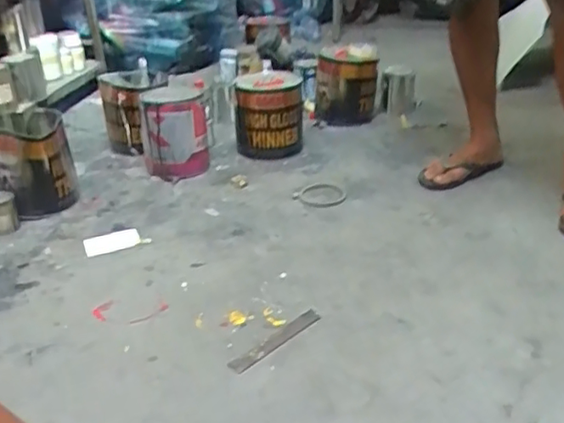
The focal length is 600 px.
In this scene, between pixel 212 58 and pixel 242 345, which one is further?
pixel 212 58

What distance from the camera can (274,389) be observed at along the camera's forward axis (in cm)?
83.7

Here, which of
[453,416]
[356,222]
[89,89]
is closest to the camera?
[453,416]

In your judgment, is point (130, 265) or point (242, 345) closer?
point (242, 345)

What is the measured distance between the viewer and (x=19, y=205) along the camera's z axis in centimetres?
143.1

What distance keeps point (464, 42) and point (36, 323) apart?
40.31 inches

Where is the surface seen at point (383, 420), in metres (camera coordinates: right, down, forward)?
(0.132, 0.271, 0.778)

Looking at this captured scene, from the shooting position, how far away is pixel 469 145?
1.385m

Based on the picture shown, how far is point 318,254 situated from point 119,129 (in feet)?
2.746

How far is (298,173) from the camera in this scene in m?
1.469

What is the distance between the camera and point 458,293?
97.4 centimetres

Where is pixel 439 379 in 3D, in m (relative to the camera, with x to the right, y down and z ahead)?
(0.216, 0.230, 0.823)

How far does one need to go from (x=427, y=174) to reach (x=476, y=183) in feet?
0.389

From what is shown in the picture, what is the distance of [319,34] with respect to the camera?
2824mm

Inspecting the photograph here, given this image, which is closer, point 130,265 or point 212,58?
point 130,265

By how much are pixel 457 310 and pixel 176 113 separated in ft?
2.781

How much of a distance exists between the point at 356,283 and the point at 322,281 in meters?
0.059

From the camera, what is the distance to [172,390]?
0.854m

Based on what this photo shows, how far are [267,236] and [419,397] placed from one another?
47.2cm

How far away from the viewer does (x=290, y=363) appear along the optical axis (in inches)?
34.71

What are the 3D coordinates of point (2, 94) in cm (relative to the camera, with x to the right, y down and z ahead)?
(-88.5, -37.0, 190.1)

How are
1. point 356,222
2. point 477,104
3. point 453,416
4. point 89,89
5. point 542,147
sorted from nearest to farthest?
1. point 453,416
2. point 356,222
3. point 477,104
4. point 542,147
5. point 89,89

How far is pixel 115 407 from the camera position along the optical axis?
0.823 m
